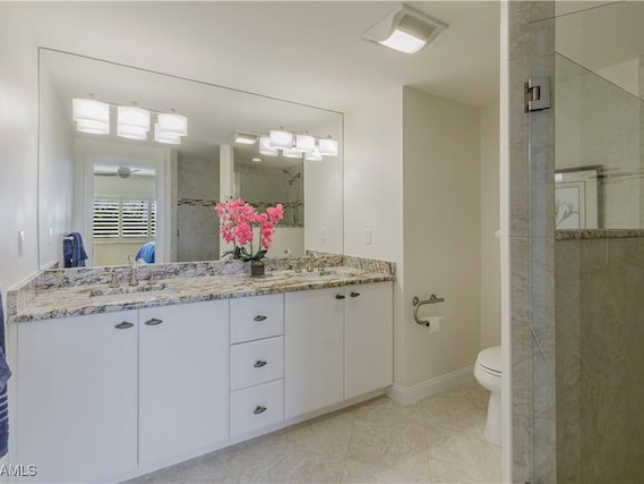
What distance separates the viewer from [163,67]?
2.03m

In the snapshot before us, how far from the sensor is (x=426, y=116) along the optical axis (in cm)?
250

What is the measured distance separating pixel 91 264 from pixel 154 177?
673 mm

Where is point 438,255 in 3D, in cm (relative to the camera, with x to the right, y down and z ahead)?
(90, 11, 258)

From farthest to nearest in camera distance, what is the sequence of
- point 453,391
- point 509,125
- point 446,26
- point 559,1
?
point 453,391 → point 446,26 → point 559,1 → point 509,125

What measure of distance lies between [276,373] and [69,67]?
213cm

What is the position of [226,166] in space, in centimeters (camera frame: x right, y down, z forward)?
(-71, -57, 249)

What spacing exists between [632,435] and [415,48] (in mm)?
2122

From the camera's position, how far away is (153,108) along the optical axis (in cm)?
221

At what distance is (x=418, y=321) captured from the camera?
245 cm

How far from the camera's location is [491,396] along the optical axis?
2009 mm

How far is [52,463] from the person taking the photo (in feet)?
4.62

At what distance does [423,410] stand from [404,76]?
7.45ft

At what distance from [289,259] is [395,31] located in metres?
1.74

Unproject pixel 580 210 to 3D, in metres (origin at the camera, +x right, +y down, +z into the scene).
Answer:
(1.03, -0.13, 1.33)

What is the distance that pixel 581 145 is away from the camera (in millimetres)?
1353

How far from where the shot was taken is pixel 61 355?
1420mm

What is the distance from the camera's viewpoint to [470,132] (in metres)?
2.77

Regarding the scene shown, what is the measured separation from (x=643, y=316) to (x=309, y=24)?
2.12 meters

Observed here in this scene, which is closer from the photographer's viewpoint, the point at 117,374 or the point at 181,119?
the point at 117,374

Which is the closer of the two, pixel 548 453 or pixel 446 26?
pixel 548 453

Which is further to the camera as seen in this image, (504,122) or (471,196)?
(471,196)

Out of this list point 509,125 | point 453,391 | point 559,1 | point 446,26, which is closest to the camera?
point 509,125
